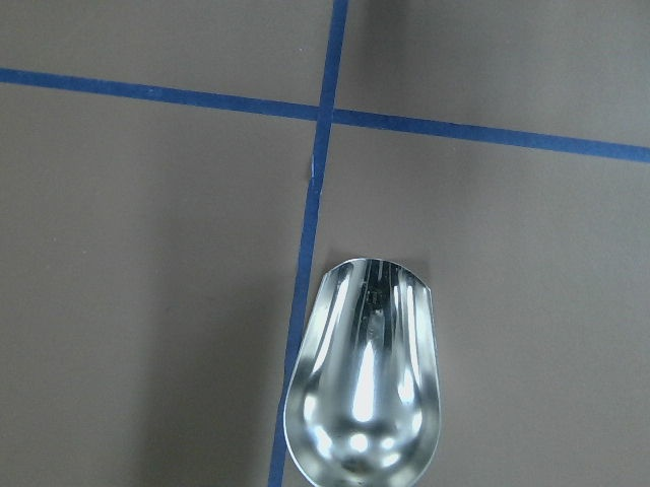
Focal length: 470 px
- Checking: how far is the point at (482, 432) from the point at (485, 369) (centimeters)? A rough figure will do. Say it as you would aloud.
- four centimetres
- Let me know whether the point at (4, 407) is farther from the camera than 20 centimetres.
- yep
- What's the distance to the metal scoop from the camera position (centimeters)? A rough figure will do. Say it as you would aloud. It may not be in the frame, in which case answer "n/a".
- thirty-one centimetres
